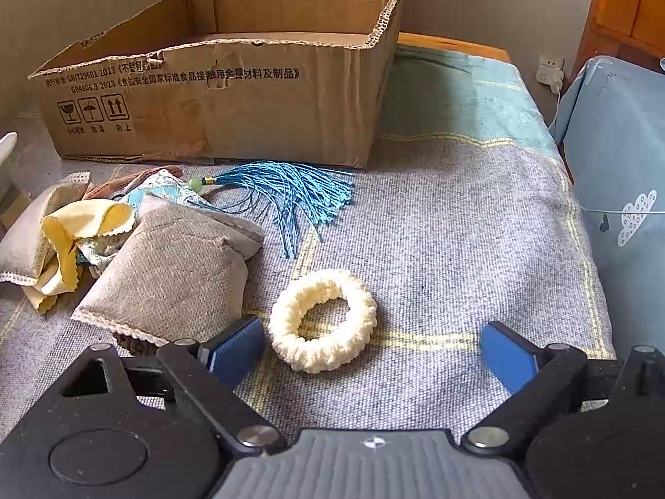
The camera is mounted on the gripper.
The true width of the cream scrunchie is 45 mm.
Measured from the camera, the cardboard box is 184 mm away.
